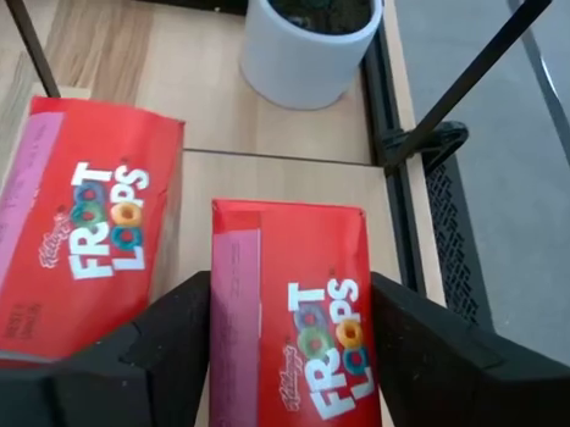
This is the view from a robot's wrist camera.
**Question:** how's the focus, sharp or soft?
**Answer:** Slightly soft, but printed text is readable

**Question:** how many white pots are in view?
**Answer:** There is one white pot, at the top of the frame.

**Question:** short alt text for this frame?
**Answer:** Gripper at red Froot Loops boxes

